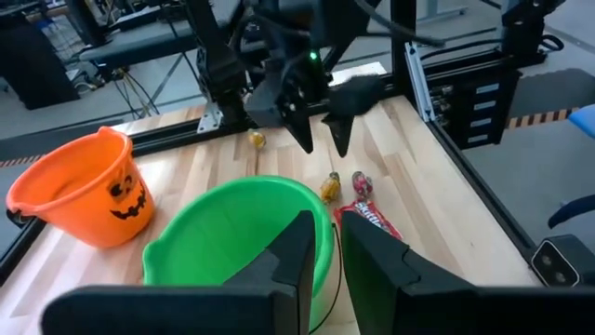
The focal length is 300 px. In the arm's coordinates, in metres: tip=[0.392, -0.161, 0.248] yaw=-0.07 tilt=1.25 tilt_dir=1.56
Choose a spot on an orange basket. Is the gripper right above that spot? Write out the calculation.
Orange basket: at (81, 190)
Spot straight below the gripper: below the image
Error right in the image ≈ -0.310 m
Error up in the image ≈ 0.202 m
Image right, in the arm's axes = (cos(yaw), sin(yaw)) = (cos(-0.07), sin(-0.07)) = (0.998, -0.070)
Image up, in the arm's axes = (-sin(yaw), cos(yaw)) = (0.070, 0.998)
Move = error right · image right + error up · image up = -0.310 · (0.998, -0.070) + 0.202 · (0.070, 0.998) = (-0.295, 0.223) m
Target = tip + move = (0.392, -0.161) + (-0.295, 0.223) = (0.097, 0.062) m
Length of the move = √((-0.295)² + 0.223²) = 0.370 m
Lined up (within 0.02 m)? 0.370 ≥ 0.02, so no
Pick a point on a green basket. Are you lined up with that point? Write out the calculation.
Green basket: at (221, 231)
Spot straight below the gripper: below the image
Error right in the image ≈ -0.129 m
Error up in the image ≈ 0.147 m
Image right, in the arm's axes = (cos(yaw), sin(yaw)) = (cos(-0.07), sin(-0.07)) = (0.998, -0.070)
Image up, in the arm's axes = (-sin(yaw), cos(yaw)) = (0.070, 0.998)
Move = error right · image right + error up · image up = -0.129 · (0.998, -0.070) + 0.147 · (0.070, 0.998) = (-0.118, 0.156) m
Target = tip + move = (0.392, -0.161) + (-0.118, 0.156) = (0.274, -0.005) m
Length of the move = √((-0.118)² + 0.156²) = 0.196 m
Lined up (within 0.02 m)? 0.196 ≥ 0.02, so no
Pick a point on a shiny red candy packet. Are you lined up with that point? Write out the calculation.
Shiny red candy packet: at (366, 205)
Spot straight below the gripper: below the image
Error right in the image ≈ 0.042 m
Error up in the image ≈ 0.220 m
Image right, in the arm's axes = (cos(yaw), sin(yaw)) = (cos(-0.07), sin(-0.07)) = (0.998, -0.070)
Image up, in the arm's axes = (-sin(yaw), cos(yaw)) = (0.070, 0.998)
Move = error right · image right + error up · image up = 0.042 · (0.998, -0.070) + 0.220 · (0.070, 0.998) = (0.057, 0.217) m
Target = tip + move = (0.392, -0.161) + (0.057, 0.217) = (0.449, 0.056) m
Length of the move = √(0.057² + 0.217²) = 0.224 m
Lined up (within 0.02 m)? 0.224 ≥ 0.02, so no
